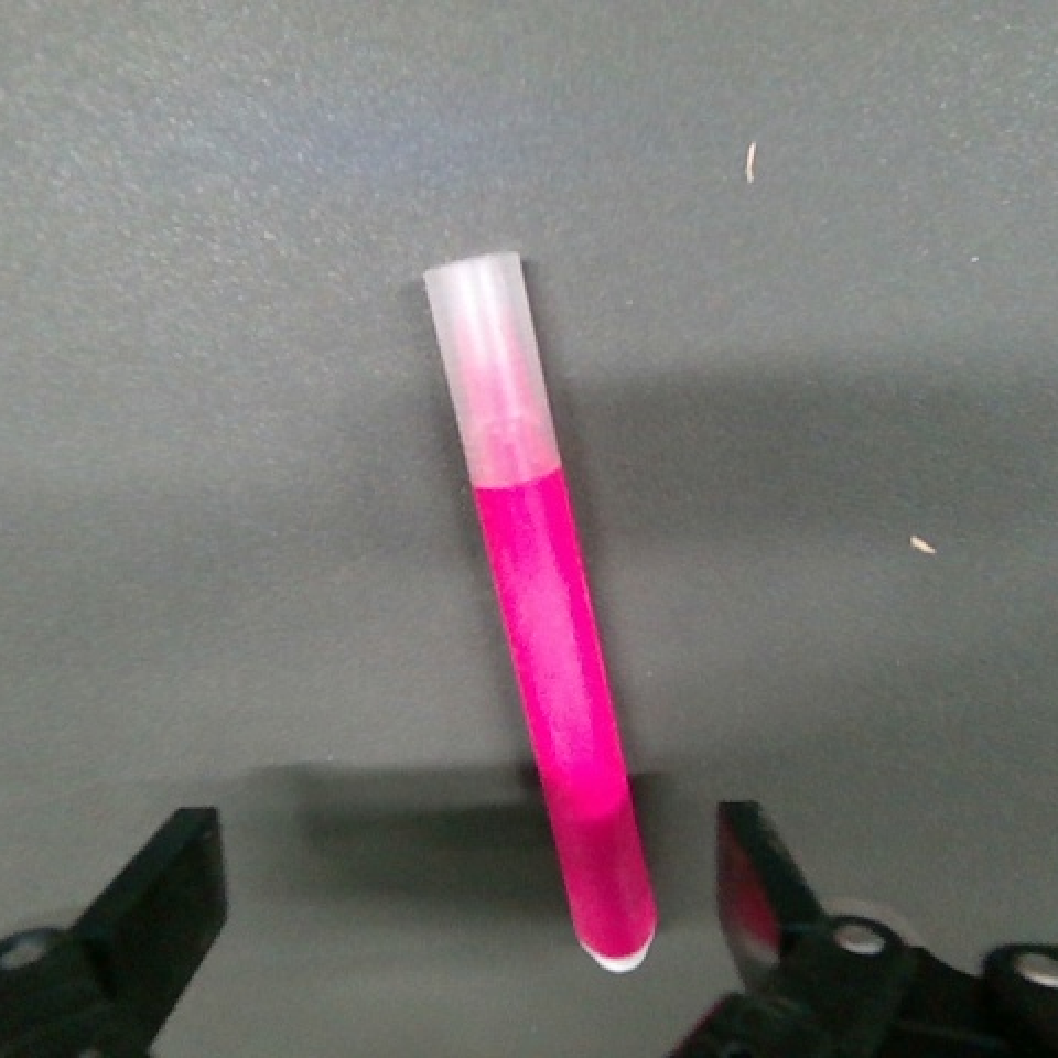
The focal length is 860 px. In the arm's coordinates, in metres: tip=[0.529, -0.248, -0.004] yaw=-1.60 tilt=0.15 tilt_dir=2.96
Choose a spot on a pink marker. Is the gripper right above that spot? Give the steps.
Pink marker: pixel (547, 662)
Spot straight below the gripper: (476, 837)
Gap right in the picture ≈ 0.015 m
Gap up in the picture ≈ 0.043 m
Picture right, in the arm's axes = (cos(yaw), sin(yaw)) = (cos(-1.60), sin(-1.60)) = (-0.029, -1.000)
Picture up, in the arm's axes = (-sin(yaw), cos(yaw)) = (1.000, -0.029)
Move = gap right × picture right + gap up × picture up = 0.015 × (-0.029, -1.000) + 0.043 × (1.000, -0.029) = (0.043, -0.016) m
New position = tip + move = (0.529, -0.248) + (0.043, -0.016) = (0.572, -0.264) m
Length of the move = √(0.043² + (-0.016)²) = 0.046 m
Lined up (within 0.02 m)? 0.046 ≥ 0.02, so no
